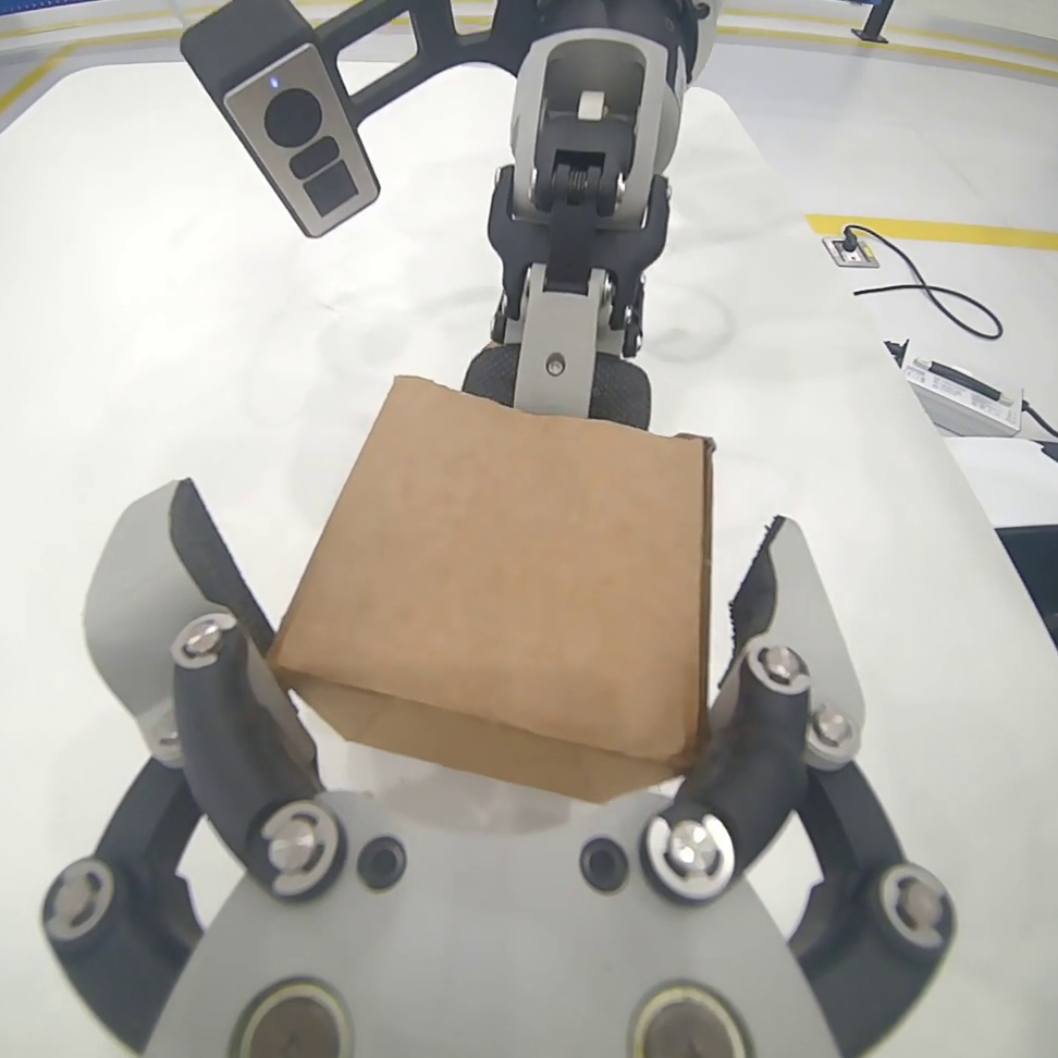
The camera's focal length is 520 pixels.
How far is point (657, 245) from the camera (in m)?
0.140
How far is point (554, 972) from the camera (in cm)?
5.0
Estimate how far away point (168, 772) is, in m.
0.077
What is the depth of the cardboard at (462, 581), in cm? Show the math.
Real size ≈ 8.0 cm
Edges: (314, 550), (706, 632)
Apparent size = √((706 − 314)² + (632 − 550)²) = 400 px
Distance from the camera = focal length × real size ÷ apparent size = 520 × 8.0 ÷ 400 = 10.4 cm
